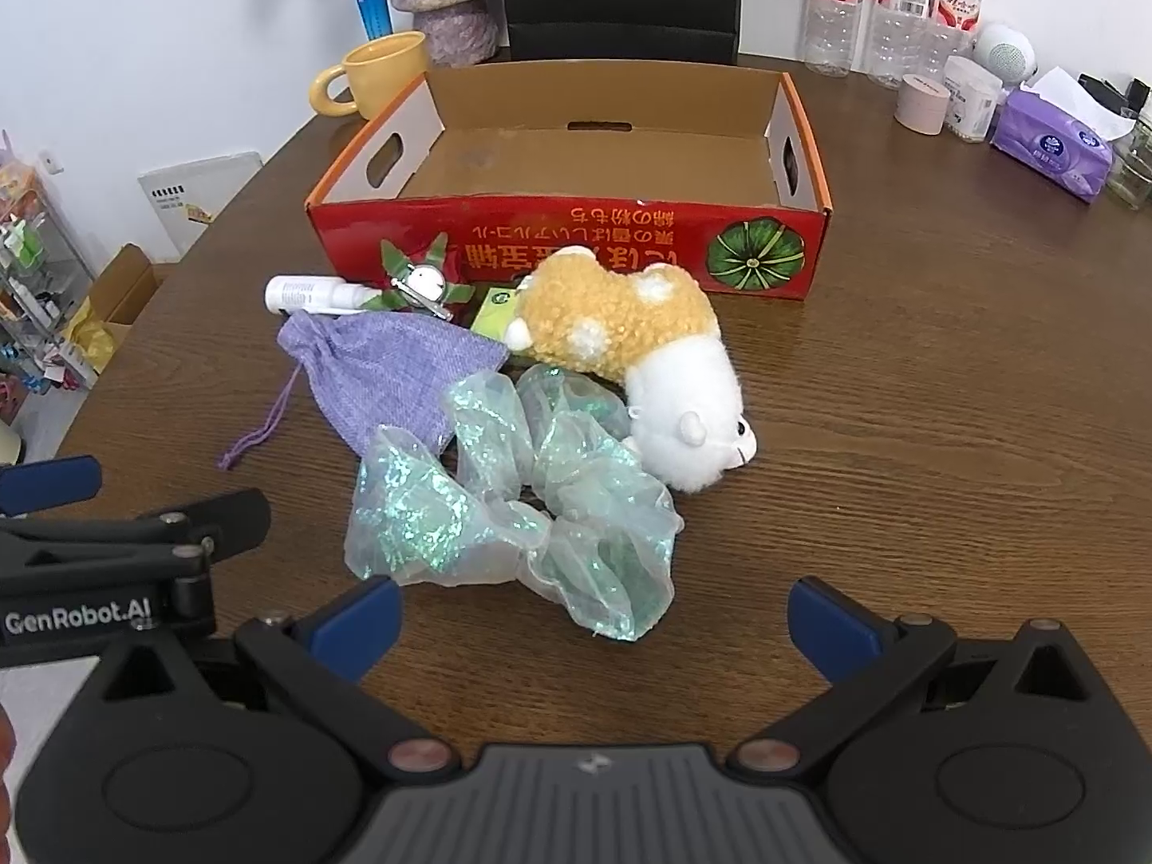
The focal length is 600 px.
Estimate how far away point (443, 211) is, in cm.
33.1
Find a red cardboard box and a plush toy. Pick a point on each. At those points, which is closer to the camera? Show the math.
Red cardboard box: at (692, 165), depth ≈ 45.3 cm
Plush toy: at (647, 331), depth ≈ 28.0 cm
Compare the depths: 28.0 < 45.3
Answer: plush toy
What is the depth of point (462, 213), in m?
0.331
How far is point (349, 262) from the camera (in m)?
0.375
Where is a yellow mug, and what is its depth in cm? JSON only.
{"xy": [386, 65], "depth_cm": 49.9}
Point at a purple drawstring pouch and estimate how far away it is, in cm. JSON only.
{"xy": [377, 367], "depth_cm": 32.8}
